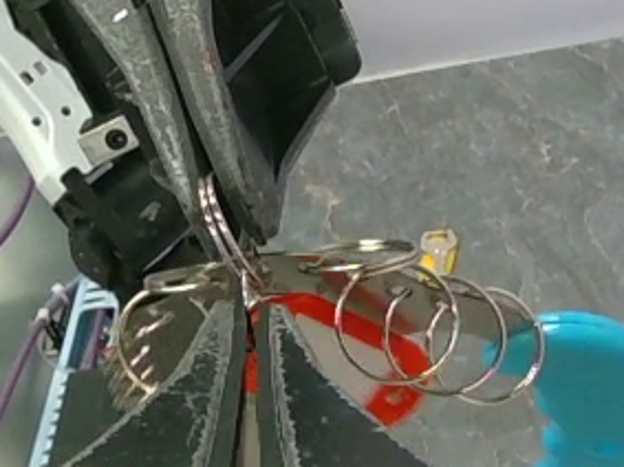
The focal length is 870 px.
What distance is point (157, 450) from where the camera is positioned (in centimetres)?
8.6

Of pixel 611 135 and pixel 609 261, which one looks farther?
pixel 611 135

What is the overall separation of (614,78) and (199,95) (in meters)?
0.61

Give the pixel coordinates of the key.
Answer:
(442,329)

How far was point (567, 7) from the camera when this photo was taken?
2.636 ft

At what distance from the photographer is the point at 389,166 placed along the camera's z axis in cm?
68.5

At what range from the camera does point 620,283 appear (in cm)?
56.1

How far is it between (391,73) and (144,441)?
79.4 centimetres

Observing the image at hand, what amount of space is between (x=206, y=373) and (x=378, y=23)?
745mm

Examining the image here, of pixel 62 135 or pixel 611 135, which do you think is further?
pixel 611 135

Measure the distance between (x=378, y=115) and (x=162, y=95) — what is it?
58.3cm

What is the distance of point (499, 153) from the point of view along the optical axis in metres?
0.67

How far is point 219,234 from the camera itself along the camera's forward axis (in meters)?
0.15

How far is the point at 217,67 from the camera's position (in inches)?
6.42

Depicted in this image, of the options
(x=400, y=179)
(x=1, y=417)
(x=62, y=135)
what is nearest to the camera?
(x=62, y=135)

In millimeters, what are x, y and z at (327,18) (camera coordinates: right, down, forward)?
(4, -54, 215)

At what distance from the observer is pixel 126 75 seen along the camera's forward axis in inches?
6.52

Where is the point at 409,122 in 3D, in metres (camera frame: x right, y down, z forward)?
(0.080, -0.093, 0.719)
